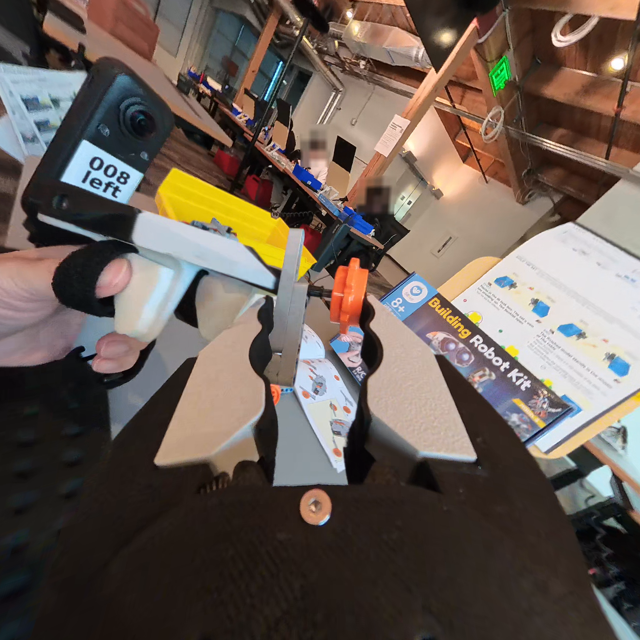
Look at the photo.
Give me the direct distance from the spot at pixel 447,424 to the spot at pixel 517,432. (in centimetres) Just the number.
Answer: 42.8
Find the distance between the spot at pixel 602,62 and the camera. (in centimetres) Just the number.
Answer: 292.6
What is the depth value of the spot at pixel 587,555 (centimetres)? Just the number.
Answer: 142.4
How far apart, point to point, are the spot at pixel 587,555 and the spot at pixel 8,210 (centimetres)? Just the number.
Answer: 341.3
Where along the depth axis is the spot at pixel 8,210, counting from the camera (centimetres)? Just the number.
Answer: 128.6
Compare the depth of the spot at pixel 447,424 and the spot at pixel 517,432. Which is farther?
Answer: spot at pixel 517,432
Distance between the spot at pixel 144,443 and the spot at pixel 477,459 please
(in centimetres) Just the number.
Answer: 7.9
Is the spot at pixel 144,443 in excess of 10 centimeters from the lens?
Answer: No
